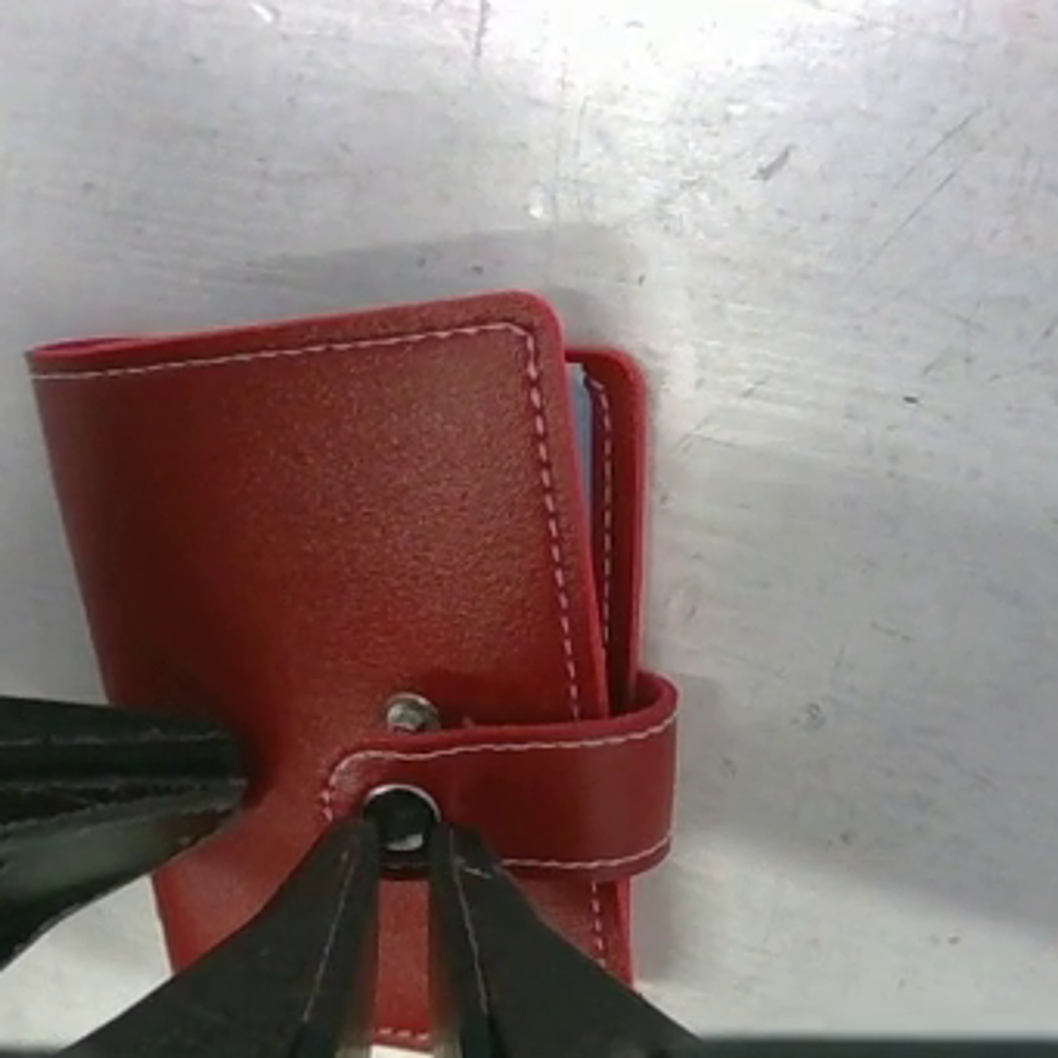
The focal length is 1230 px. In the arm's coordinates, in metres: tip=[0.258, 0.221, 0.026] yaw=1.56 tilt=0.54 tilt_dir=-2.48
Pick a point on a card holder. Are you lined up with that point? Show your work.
Card holder: at (345, 535)
Spot straight below the gripper: (411, 831)
Offset right in the image ≈ -0.012 m
Offset up in the image ≈ 0.035 m
Image right, in the arm's axes = (cos(yaw), sin(yaw)) = (cos(1.56), sin(1.56)) = (0.011, 1.000)
Image up, in the arm's axes = (-sin(yaw), cos(yaw)) = (-1.000, 0.011)
Move = offset right · image right + offset up · image up = -0.012 · (0.011, 1.000) + 0.035 · (-1.000, 0.011) = (-0.035, -0.012) m
New position = tip + move = (0.258, 0.221) + (-0.035, -0.012) = (0.223, 0.209) m
Length of the move = √((-0.035)² + (-0.012)²) = 0.037 m
Lined up (within 0.02 m)? 0.037 ≥ 0.02, so no
